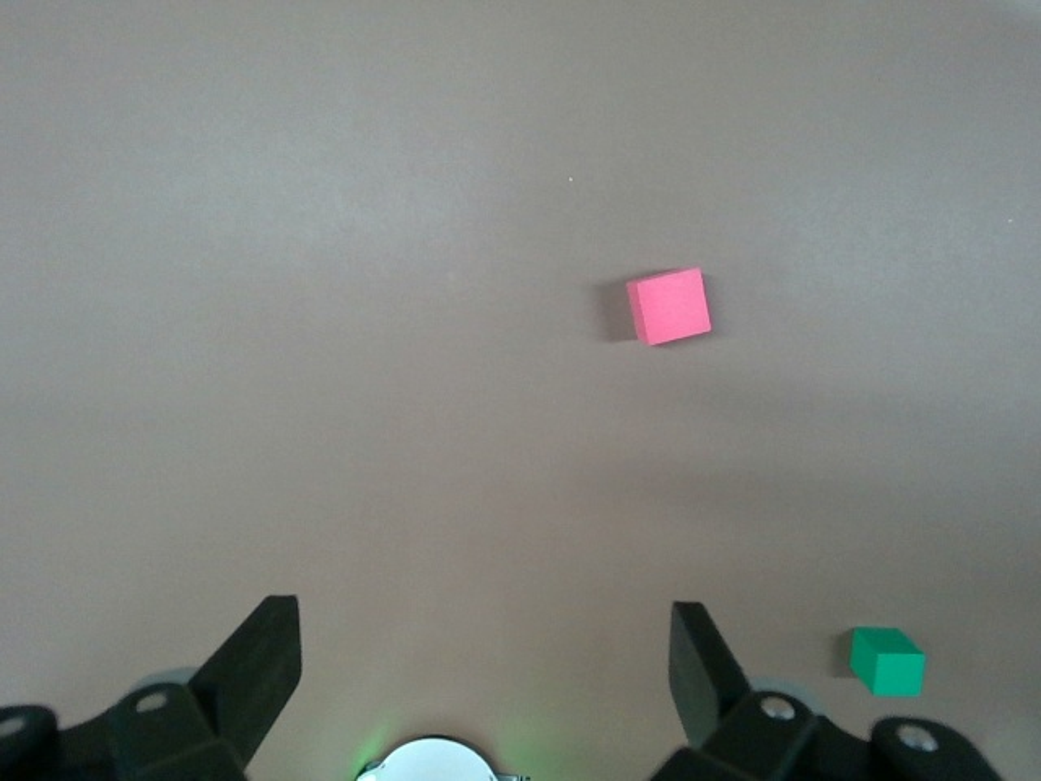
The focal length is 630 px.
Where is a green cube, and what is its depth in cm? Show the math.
Location: (887, 659)
Opposite edges: (888, 628), (888, 695)
Apparent span = 695 - 628 = 67 px
True span ≈ 6.9 cm
Depth = focal length * true span / apparent span = 630 * 6.9 / 67 = 64.9 cm
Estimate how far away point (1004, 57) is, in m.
0.584
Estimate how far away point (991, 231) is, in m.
0.615
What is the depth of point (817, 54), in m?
0.586
